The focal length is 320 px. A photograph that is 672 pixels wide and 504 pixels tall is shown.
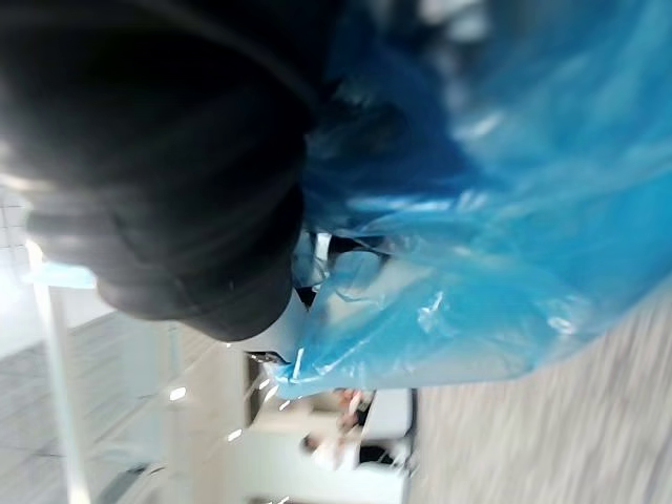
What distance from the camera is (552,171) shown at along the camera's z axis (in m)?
0.090

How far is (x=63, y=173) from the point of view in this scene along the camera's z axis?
0.047 meters

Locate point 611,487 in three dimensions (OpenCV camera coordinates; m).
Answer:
(0.145, 0.113, 0.154)

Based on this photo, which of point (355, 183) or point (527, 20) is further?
point (355, 183)

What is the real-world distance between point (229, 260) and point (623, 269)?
0.360 ft

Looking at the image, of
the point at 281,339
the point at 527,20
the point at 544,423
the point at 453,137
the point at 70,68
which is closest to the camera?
the point at 70,68

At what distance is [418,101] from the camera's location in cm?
8.1

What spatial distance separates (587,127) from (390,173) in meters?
0.051

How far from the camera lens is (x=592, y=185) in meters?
0.087

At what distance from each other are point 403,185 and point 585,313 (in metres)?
0.120

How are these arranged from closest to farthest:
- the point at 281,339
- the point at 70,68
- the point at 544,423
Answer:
the point at 70,68 → the point at 281,339 → the point at 544,423

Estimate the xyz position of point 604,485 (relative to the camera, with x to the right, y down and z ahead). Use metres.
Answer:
(0.145, 0.116, 0.160)

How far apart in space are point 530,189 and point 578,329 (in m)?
0.103

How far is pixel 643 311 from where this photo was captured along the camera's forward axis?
0.108 meters

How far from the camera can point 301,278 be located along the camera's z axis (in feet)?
0.424

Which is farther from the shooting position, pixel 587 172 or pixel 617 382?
pixel 617 382

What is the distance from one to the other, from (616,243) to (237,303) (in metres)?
0.107

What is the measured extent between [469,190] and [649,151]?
4.1cm

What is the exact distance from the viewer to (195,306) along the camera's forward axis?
71 mm

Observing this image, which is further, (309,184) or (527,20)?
(309,184)

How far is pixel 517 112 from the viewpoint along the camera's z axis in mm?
83

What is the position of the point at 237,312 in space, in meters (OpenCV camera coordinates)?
(-0.022, 0.012, 0.080)

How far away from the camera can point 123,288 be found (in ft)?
0.211
